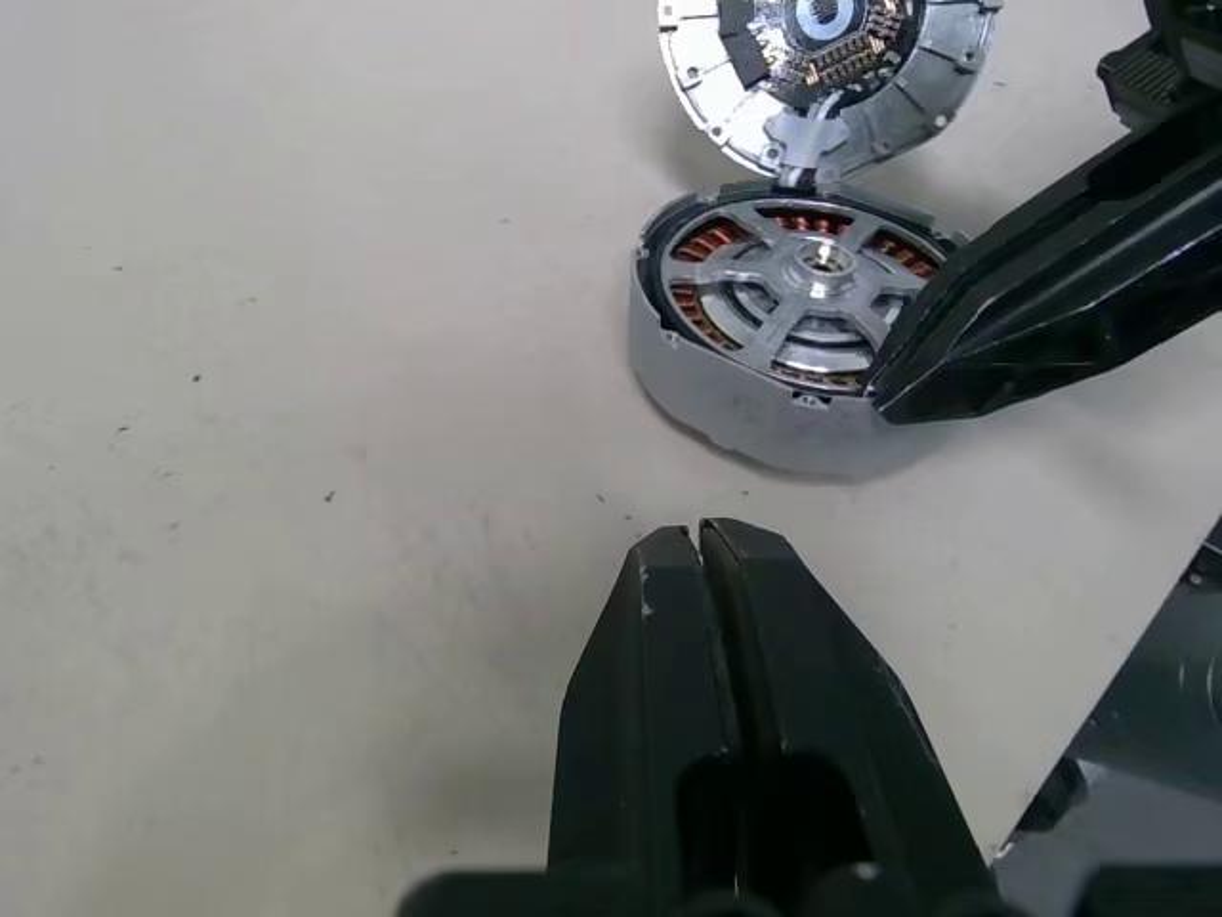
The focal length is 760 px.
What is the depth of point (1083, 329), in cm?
13.3
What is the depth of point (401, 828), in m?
0.126
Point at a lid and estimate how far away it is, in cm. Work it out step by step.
Position in the image: (812, 90)
Edges: (676, 93), (967, 93)
Size in pixels = 967 - 676 = 291 px
Actual size ~ 7.1 cm
Depth = focal length * actual size / size in pixels = 760 * 7.1 / 291 = 18.5 cm
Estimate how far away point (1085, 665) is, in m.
0.152
